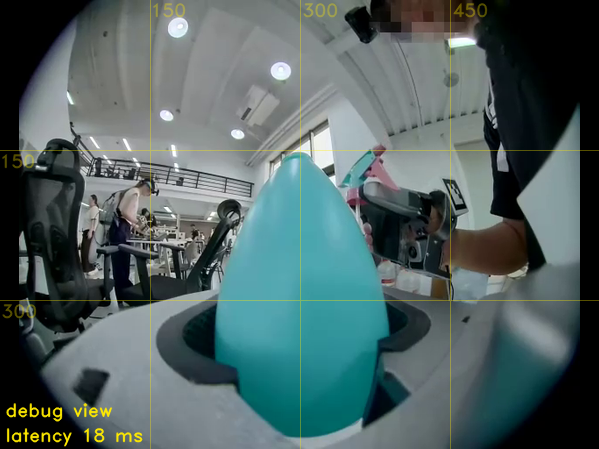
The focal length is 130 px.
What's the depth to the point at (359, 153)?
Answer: 1.80 metres.
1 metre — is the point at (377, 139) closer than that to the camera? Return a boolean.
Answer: False
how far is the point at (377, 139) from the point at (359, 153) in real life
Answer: 0.35 metres.
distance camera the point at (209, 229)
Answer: 5.53 metres.
